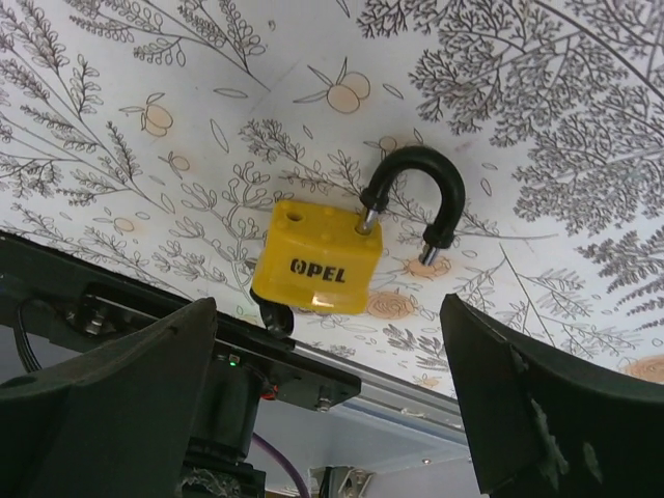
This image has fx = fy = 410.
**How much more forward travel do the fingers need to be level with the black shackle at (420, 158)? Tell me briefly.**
About 3.1 centimetres, forward only.

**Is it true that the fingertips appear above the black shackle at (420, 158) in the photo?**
No.

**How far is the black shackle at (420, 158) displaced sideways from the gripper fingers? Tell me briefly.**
Best guess: 3.1 centimetres right.

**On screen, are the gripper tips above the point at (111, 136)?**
No.

